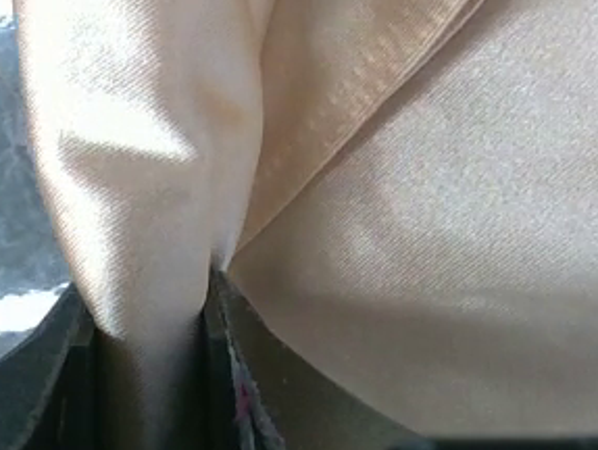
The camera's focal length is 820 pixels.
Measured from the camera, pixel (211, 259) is 5.1 in away.
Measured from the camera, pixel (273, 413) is 3.4 in away.
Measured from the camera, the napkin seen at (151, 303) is 4.6 in away.
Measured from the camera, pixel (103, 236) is 4.5 in away.
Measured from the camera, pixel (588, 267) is 5.2 in away.
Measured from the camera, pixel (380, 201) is 5.5 in away.
